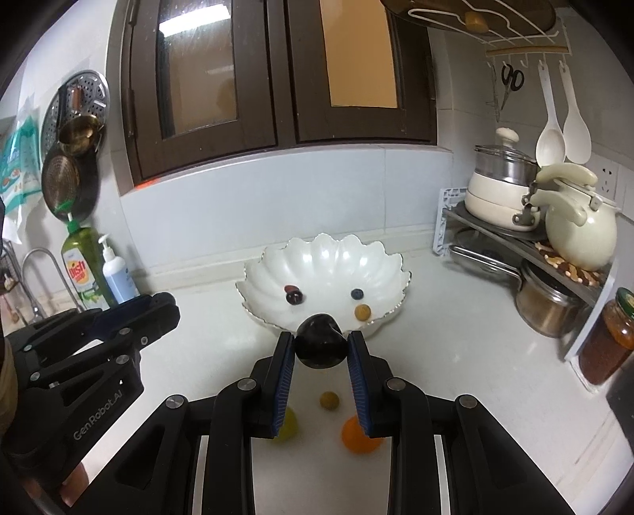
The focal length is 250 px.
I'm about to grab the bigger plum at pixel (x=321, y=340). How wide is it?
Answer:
2.5 cm.
